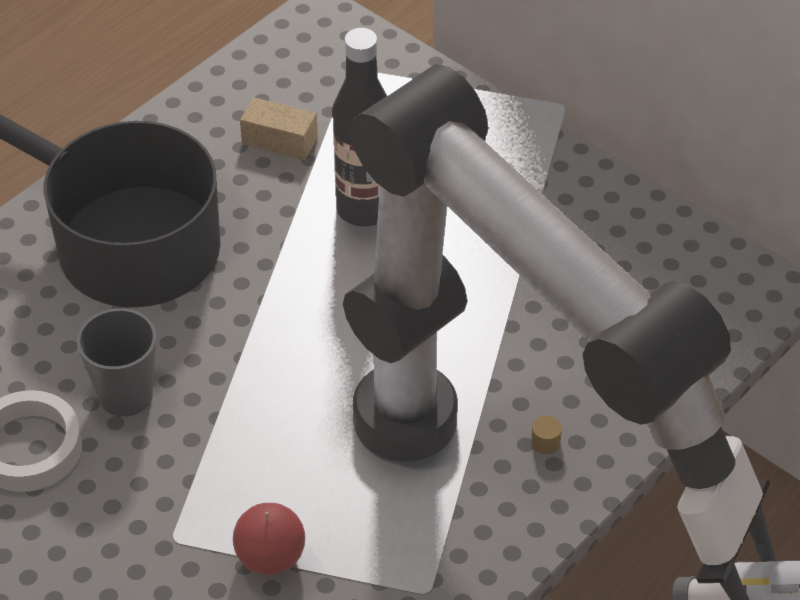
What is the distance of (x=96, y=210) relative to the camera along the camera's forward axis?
6.979 ft

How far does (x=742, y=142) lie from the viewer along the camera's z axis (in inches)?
93.30

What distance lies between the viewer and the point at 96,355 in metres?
1.950

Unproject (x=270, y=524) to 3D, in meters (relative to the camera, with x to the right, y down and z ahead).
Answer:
(-0.113, 0.197, 1.804)

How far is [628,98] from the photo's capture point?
246.5 cm

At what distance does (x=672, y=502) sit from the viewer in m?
2.660

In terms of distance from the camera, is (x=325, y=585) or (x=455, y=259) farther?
(x=455, y=259)

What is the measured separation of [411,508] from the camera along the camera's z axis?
1.887 m

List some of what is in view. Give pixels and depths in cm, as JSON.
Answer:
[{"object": "box", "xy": [279, 128], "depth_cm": 215.8}, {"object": "cup", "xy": [119, 359], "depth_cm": 197.2}]

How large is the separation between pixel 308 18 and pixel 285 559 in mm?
752

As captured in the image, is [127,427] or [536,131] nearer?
[127,427]

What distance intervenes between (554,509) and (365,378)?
0.712 ft

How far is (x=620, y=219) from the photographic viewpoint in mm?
2123

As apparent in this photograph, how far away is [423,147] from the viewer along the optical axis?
1.600 m

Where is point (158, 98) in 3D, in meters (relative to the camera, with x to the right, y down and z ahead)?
(-0.263, -0.219, 2.241)

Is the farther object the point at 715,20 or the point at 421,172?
the point at 715,20

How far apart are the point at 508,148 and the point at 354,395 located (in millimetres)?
392

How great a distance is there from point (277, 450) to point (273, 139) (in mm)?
393
